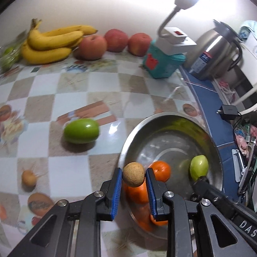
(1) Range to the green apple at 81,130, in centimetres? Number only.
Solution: 15.7
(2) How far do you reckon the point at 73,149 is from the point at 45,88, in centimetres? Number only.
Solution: 14.9
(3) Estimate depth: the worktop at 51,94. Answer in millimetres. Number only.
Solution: 197
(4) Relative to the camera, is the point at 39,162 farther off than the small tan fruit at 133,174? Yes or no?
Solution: yes
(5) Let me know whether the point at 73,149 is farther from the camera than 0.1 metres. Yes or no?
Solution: yes
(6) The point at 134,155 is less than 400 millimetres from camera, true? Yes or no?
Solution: yes
